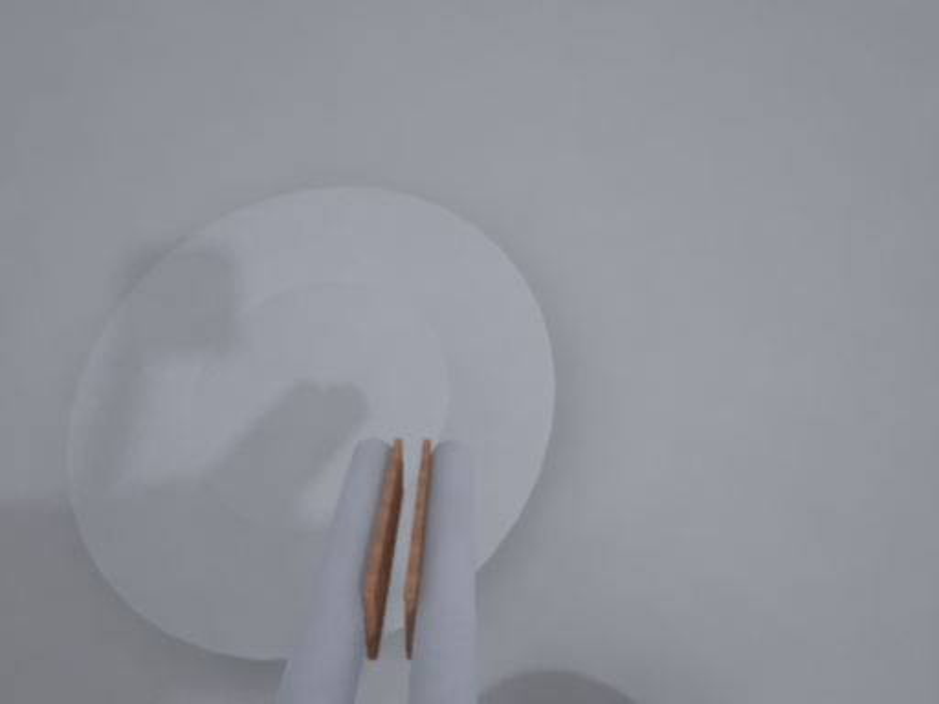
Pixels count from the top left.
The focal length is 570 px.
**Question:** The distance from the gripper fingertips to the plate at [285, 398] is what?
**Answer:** 11.2 centimetres from the fingertips.

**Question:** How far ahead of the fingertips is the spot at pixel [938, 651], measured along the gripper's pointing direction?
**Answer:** Roughly 1.5 centimetres.

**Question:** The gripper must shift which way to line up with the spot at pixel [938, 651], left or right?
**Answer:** Confirmed: right.

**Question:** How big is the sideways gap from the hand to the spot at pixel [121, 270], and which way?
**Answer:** I'd say 14.3 centimetres left.

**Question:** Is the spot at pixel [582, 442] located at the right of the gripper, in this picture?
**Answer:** yes

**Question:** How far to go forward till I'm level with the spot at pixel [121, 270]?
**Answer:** Roughly 14.7 centimetres.

